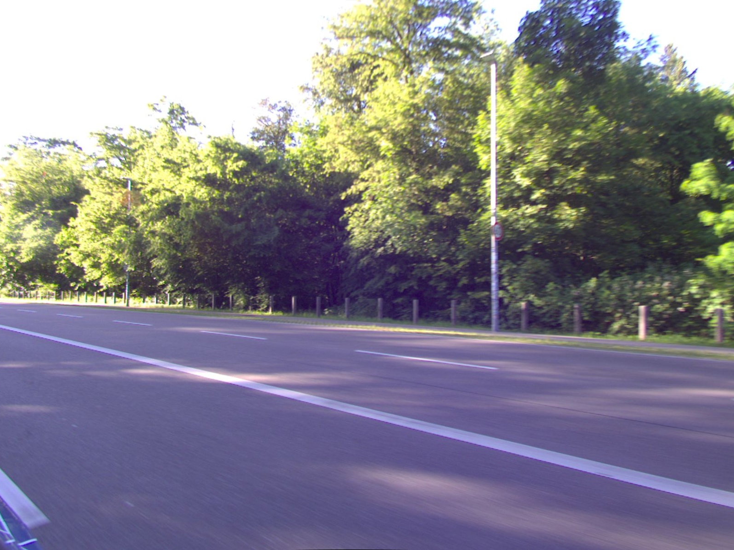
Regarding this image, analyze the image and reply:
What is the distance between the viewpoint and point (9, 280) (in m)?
47.6

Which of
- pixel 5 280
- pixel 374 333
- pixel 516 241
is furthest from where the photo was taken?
pixel 5 280

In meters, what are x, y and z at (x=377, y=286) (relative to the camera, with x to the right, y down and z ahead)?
(0.40, 0.43, 18.35)

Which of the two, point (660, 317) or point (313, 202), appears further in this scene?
point (313, 202)

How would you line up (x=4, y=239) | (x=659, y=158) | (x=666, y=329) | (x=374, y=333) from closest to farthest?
(x=374, y=333), (x=666, y=329), (x=659, y=158), (x=4, y=239)

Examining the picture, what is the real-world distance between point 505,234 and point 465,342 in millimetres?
5905

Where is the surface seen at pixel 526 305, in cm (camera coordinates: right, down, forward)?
(505, 93, 1462)

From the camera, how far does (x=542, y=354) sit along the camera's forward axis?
8659 millimetres

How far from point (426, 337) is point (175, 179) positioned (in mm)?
20128

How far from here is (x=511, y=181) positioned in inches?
620

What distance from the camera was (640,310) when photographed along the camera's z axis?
1318cm

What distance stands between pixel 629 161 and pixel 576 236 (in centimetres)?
494

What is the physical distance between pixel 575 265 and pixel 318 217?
11810 mm

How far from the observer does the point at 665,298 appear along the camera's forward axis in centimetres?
1295

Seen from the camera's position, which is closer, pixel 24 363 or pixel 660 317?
pixel 24 363

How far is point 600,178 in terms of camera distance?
14.3 metres

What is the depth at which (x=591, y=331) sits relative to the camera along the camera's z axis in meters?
13.4

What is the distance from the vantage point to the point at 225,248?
73.1 feet

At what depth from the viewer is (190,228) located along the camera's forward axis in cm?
2074

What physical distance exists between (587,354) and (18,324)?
59.1ft

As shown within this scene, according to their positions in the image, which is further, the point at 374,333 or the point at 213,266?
the point at 213,266

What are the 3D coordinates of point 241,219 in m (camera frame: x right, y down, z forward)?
(-6.33, -2.70, 22.78)

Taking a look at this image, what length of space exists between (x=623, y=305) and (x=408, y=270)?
779cm
